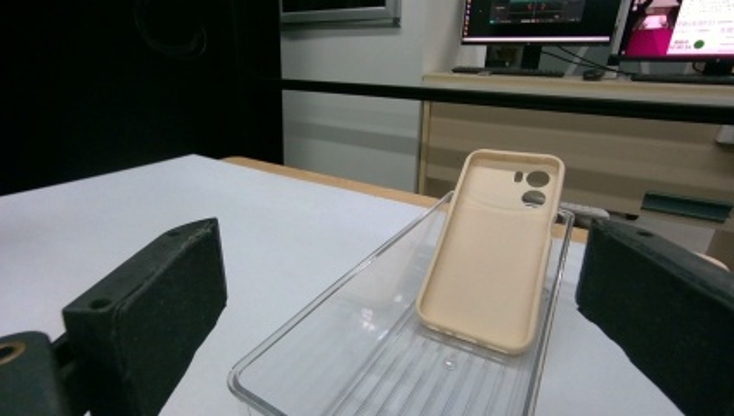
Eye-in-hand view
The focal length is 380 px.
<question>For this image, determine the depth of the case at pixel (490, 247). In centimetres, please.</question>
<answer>It's roughly 28.5 centimetres from the lens.</answer>
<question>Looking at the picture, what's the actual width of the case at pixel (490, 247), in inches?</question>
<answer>It measures about 3.0 inches.</answer>
